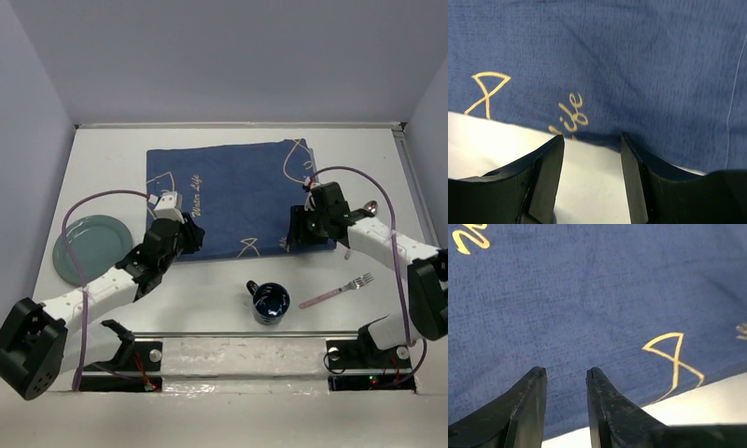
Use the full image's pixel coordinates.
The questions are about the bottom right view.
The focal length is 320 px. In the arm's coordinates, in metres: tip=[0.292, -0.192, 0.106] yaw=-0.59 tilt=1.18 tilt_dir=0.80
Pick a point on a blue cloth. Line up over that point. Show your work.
Blue cloth: at (585, 259)
Where the gripper would land: (518, 390)
Gap right in the picture ≈ 0.049 m
Gap up in the picture ≈ 0.109 m
Picture right, in the arm's axes = (cos(yaw), sin(yaw)) = (cos(-0.59), sin(-0.59)) = (0.831, -0.556)
Picture up, in the arm's axes = (-sin(yaw), cos(yaw)) = (0.556, 0.831)
Move = gap right × picture right + gap up × picture up = 0.049 × (0.831, -0.556) + 0.109 × (0.556, 0.831) = (0.101, 0.063) m
Goal = tip + move = (0.292, -0.192) + (0.101, 0.063) = (0.393, -0.129) m
Distance to move = √(0.101² + 0.063²) = 0.119 m
Lined up to begin with (within 0.02 m)? 0.119 ≥ 0.02, so no
